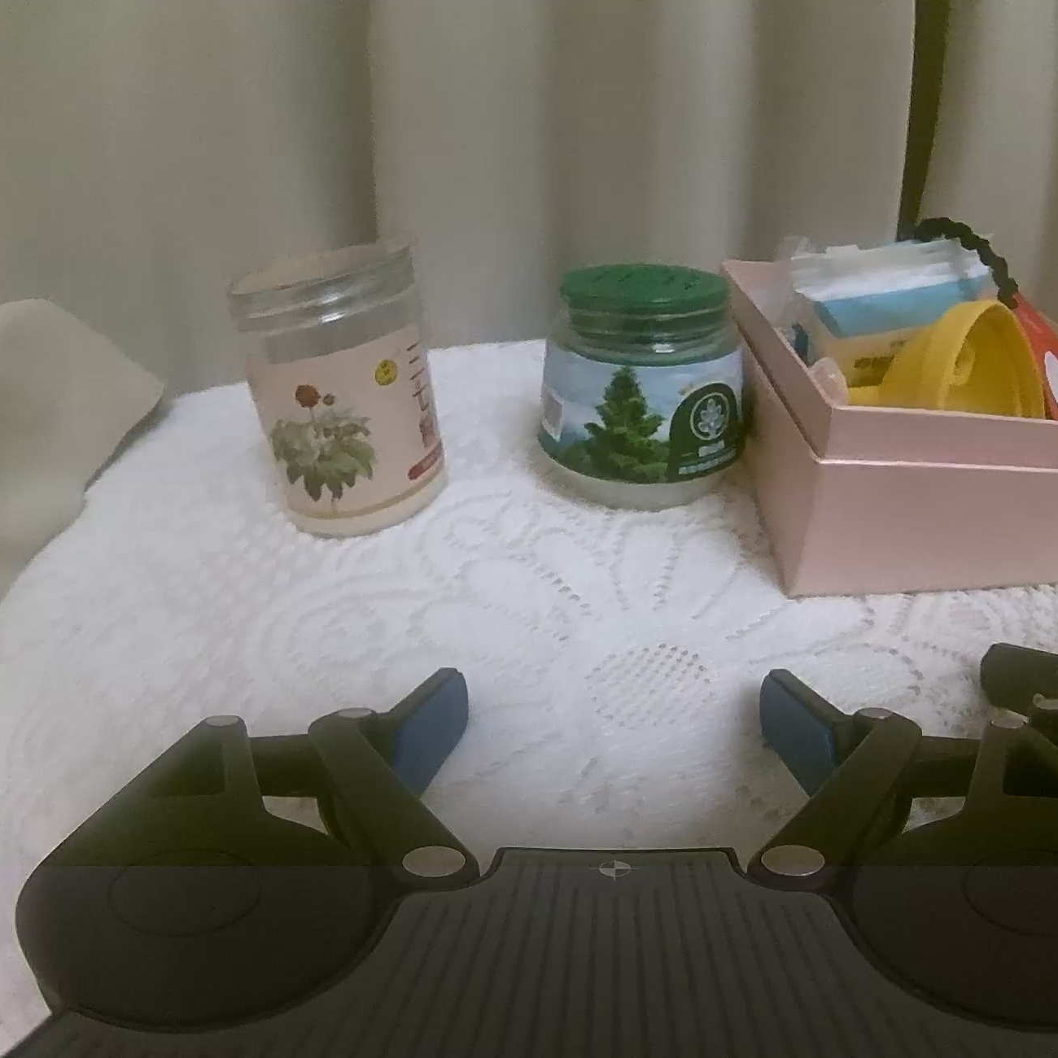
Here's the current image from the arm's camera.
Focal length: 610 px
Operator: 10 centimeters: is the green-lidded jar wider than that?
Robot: No
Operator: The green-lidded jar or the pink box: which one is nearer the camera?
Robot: The pink box is closer to the camera.
